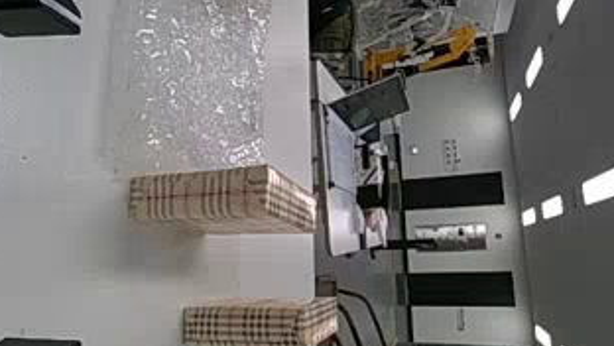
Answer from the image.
what is distance of the plaid boxes located at <201, 197> to the camera
Roughly is fine. Tell me briefly.
Close to 27 centimetres.
Find the depth of pixel <601, 26>. Roughly is fine. Tell me briefly.
Depth: 457 centimetres.
Guess how far pixel <142, 327> is from the lens. Roughly is fine. Answer in a sentence.
It's about 29 centimetres away.
